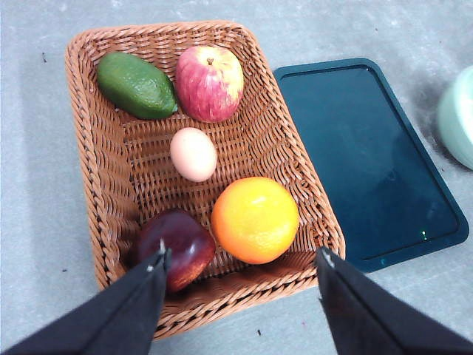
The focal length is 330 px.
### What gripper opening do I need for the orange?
73 millimetres

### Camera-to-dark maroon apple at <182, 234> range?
261 millimetres

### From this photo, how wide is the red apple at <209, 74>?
68 millimetres

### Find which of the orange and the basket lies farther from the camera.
the basket

